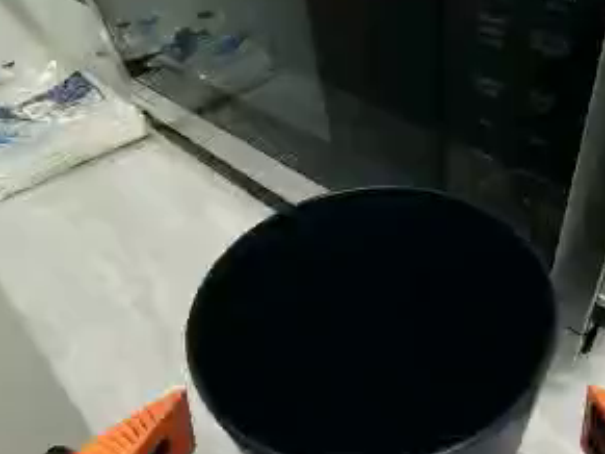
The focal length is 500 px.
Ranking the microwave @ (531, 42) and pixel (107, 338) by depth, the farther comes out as pixel (107, 338).
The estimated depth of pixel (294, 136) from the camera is 329mm.
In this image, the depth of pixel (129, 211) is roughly 453mm.
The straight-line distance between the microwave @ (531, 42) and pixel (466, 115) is 43mm.
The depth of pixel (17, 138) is 515mm.
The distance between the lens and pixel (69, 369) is 331mm.
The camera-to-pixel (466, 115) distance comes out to 207mm.
